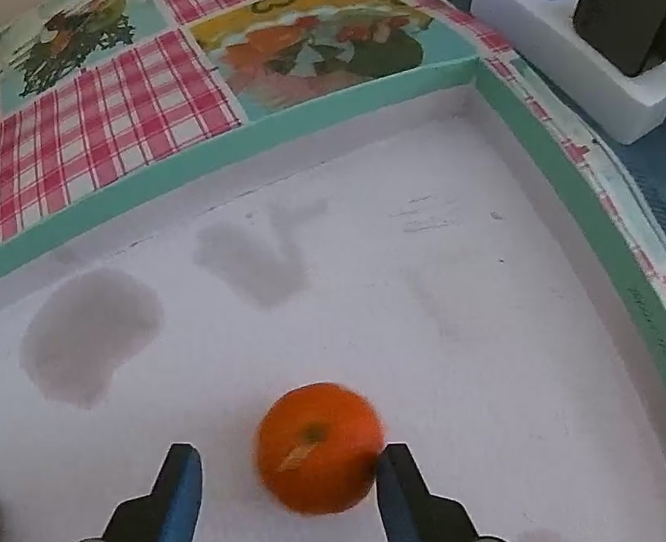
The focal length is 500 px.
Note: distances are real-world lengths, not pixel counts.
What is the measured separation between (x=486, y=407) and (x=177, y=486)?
100 mm

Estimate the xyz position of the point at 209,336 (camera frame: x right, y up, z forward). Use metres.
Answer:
(-0.041, -0.022, 0.163)

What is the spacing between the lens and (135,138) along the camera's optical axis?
205 mm

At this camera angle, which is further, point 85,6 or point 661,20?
point 85,6

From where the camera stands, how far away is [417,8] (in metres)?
0.24

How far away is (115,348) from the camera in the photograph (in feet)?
0.54

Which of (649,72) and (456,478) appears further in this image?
(649,72)

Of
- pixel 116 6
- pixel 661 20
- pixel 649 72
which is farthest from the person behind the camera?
pixel 116 6

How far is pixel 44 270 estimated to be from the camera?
0.17 meters

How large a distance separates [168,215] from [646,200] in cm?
19.7

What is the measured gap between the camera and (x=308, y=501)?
118 millimetres

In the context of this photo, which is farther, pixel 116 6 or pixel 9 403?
pixel 116 6

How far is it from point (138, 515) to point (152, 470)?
6.9 cm

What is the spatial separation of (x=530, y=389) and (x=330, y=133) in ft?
0.37

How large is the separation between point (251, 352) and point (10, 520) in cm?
11.1

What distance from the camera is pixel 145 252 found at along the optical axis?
0.18 metres

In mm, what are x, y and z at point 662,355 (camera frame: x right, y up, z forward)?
(108, -24, 136)

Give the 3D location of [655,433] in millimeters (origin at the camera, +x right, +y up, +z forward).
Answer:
(114, -52, 141)

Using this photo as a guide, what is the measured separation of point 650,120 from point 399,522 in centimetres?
21.2

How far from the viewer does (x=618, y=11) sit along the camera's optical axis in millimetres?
169

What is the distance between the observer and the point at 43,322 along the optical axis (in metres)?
0.17

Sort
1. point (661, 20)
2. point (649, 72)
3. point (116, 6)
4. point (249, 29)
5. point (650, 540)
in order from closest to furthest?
point (650, 540) < point (661, 20) < point (649, 72) < point (249, 29) < point (116, 6)

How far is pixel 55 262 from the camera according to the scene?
169 mm
